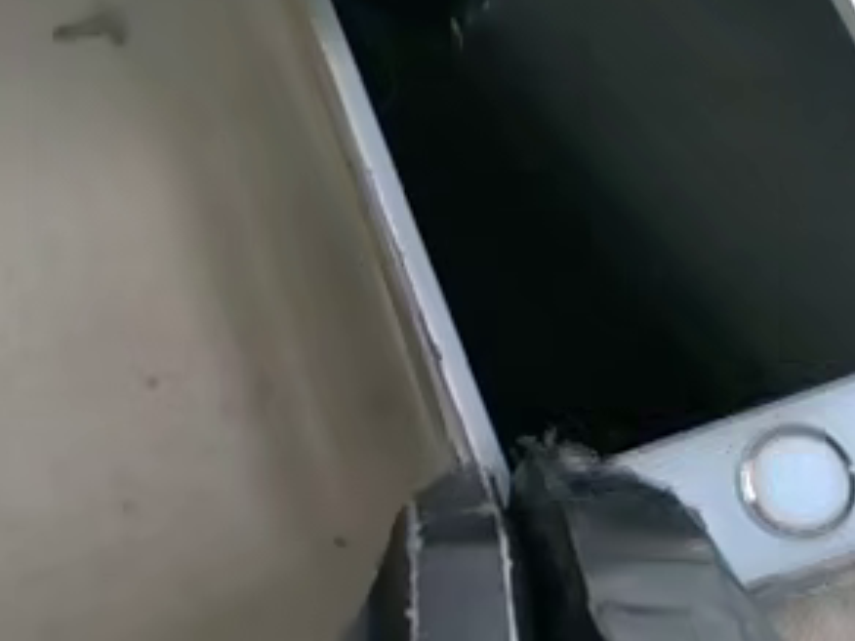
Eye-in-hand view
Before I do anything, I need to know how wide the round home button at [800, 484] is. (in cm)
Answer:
1.0 cm
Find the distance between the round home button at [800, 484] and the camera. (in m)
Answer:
0.103 m
